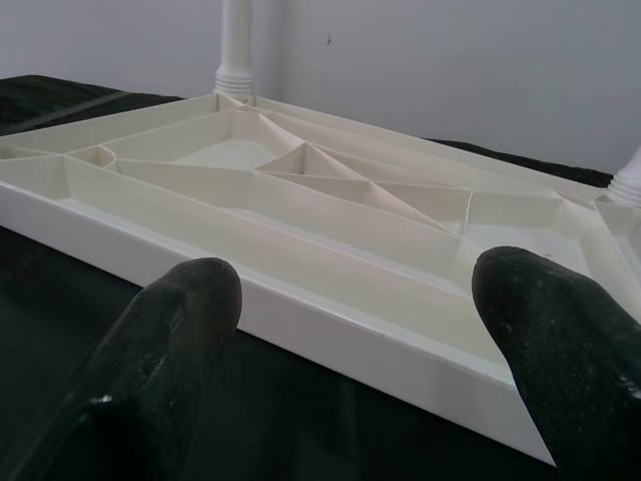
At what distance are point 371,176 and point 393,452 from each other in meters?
0.27

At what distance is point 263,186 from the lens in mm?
322

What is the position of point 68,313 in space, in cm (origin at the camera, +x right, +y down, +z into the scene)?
(-13.4, 3.9, 21.3)

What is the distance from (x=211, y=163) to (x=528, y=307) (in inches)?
14.13

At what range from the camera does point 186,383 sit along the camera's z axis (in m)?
0.07

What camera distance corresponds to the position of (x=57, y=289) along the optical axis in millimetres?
227

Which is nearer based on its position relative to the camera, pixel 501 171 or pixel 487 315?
pixel 487 315

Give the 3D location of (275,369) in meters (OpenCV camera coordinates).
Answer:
(-0.024, 0.065, 0.203)

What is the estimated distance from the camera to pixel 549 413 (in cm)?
7.3

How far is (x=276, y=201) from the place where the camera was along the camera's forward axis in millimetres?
321

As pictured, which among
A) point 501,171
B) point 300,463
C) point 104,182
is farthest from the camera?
point 501,171

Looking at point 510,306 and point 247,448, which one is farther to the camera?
point 247,448

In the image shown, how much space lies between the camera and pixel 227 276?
96mm

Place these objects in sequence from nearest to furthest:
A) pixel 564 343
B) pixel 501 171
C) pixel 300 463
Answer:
pixel 564 343
pixel 300 463
pixel 501 171

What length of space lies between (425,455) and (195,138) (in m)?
0.37

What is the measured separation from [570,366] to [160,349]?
0.216ft

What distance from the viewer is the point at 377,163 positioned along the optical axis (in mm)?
402

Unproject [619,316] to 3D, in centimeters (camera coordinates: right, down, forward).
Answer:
(4.8, 1.3, 6.6)

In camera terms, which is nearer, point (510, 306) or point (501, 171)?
point (510, 306)

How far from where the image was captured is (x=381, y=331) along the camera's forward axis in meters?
0.19

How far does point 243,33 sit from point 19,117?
0.885ft

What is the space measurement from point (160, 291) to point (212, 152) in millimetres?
379

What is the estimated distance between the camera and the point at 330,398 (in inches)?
7.65
